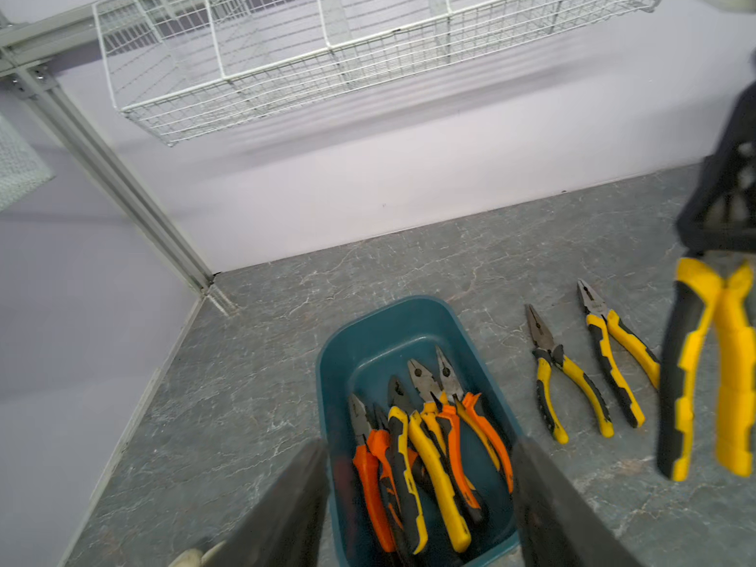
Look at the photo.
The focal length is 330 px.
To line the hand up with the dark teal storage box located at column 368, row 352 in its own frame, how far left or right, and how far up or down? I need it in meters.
left by 0.057 meters; down by 0.185 meters
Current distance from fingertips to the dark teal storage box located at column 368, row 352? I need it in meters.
~0.328 meters
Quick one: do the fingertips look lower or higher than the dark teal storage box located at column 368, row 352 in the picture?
lower
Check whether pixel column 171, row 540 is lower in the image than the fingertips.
yes
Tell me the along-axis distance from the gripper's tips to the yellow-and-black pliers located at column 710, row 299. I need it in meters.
~0.085 meters
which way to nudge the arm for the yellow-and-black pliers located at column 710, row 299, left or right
right
